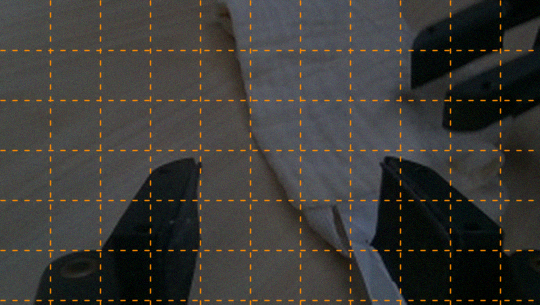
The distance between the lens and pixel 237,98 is 20.2 centimeters.
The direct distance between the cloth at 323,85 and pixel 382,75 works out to 3.6 centimeters.
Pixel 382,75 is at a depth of 22.7 centimeters.
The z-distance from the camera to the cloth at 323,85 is 21.4 centimeters.
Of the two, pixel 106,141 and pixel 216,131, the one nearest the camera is pixel 106,141.
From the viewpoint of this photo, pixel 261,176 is 18.1 centimeters away.
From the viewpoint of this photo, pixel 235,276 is 14.9 centimeters away.
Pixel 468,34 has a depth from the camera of 18.1 centimeters.
